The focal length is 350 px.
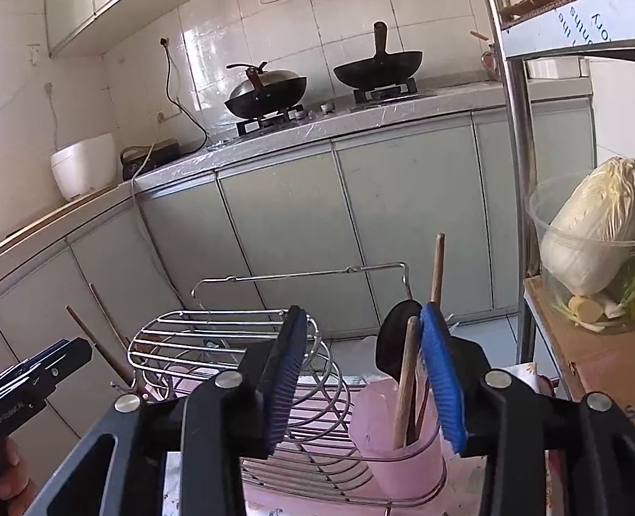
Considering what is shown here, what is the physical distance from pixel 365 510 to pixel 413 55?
46.05 inches

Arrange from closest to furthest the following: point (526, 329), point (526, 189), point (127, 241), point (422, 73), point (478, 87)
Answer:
1. point (526, 189)
2. point (526, 329)
3. point (478, 87)
4. point (127, 241)
5. point (422, 73)

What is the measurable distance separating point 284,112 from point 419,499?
4.223 feet

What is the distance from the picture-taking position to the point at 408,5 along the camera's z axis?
1.147m

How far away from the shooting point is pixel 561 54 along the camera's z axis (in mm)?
231

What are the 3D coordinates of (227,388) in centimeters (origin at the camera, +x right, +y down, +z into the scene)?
(-2.2, 3.2, 8.0)

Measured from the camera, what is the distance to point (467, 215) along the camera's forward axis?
96.1 centimetres

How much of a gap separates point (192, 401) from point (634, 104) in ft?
3.083

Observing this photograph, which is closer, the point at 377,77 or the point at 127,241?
the point at 377,77

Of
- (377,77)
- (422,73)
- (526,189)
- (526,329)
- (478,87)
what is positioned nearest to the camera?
(526,189)

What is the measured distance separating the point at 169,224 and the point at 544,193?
1.180 m

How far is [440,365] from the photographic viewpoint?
0.295ft

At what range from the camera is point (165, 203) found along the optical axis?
1179 millimetres

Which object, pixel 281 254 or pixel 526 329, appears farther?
pixel 281 254

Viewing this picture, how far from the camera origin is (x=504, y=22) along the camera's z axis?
0.324 metres

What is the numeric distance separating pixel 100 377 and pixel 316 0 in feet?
5.433

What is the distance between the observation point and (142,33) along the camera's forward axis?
1.429m

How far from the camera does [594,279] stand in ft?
1.068

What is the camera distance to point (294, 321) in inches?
4.47

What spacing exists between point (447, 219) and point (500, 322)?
1.519 ft

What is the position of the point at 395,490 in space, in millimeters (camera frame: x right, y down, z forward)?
(57, 194, 239)

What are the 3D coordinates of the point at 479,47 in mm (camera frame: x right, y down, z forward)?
(652, -870, 1148)

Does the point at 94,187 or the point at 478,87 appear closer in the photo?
the point at 478,87
